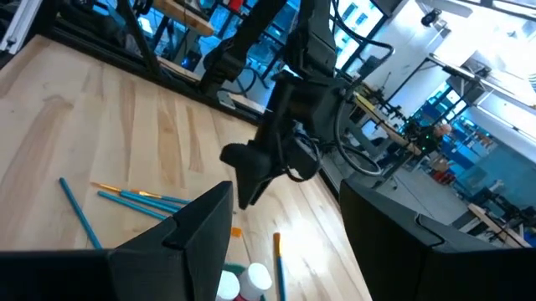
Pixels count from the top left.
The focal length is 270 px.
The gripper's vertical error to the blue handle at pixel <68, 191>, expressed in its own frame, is 0.100 meters down.
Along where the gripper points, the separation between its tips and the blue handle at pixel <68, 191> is 0.177 meters.
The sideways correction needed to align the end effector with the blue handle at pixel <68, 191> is 0.239 meters to the left.
